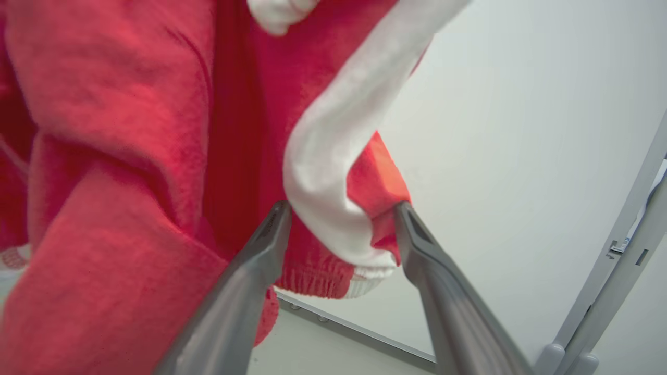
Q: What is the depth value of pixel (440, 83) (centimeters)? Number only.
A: 50.8
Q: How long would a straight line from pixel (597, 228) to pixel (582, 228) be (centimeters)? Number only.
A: 2.5
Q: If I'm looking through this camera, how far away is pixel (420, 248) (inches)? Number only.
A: 3.3
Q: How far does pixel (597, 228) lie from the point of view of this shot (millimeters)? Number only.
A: 476
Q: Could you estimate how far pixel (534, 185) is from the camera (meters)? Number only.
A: 0.499
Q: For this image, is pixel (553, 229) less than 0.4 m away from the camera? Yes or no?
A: No.
